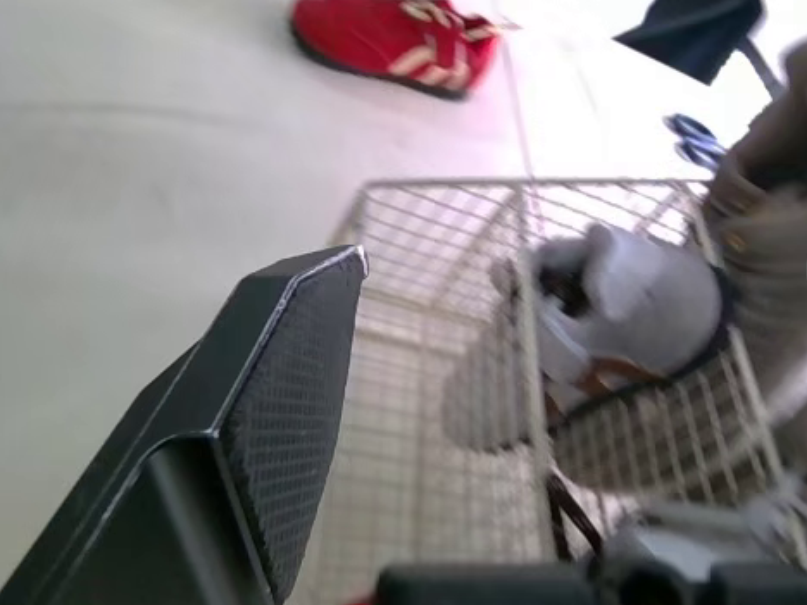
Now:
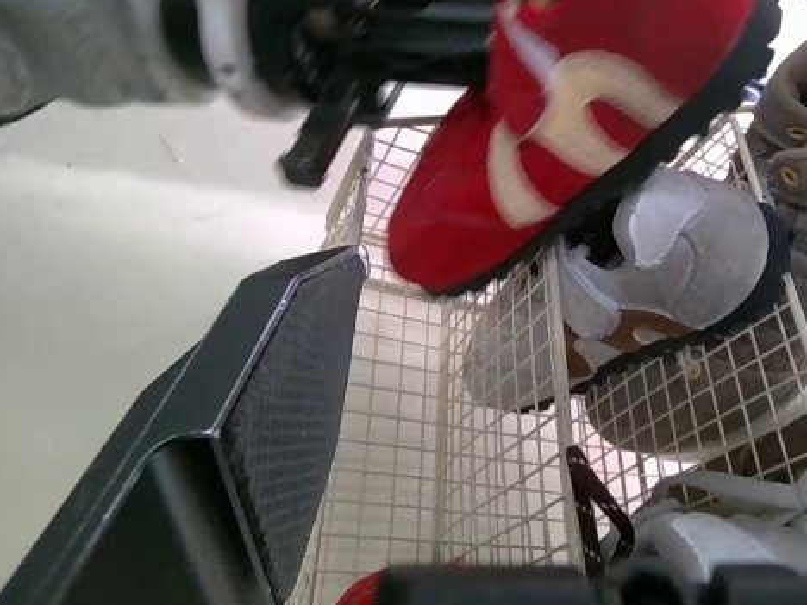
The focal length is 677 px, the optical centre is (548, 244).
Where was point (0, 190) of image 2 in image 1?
[12, 238]
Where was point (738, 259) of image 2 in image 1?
[694, 314]
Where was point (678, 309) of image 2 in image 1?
[641, 358]
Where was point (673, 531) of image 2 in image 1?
[640, 544]
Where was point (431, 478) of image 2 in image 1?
[410, 516]
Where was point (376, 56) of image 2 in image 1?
moved
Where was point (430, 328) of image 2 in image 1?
[409, 374]
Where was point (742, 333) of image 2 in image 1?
[697, 382]
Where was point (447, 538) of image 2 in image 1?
hidden
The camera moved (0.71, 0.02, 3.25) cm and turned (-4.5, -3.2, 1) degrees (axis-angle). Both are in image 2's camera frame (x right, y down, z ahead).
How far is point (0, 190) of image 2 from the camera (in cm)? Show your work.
In image 1: (12, 238)
Lens distortion: too large to triangulate
Depth by eye ~ 29.3 cm
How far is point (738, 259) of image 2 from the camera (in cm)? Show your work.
In image 1: (694, 314)
Lens distortion: small
With the camera's turn undone = (694, 314) rotated by (4.5, 3.2, -1) degrees = (734, 258)
Parallax in x = 734 - 738 = -4 px, too small to triangulate
Depth by eye ~ 22.3 cm
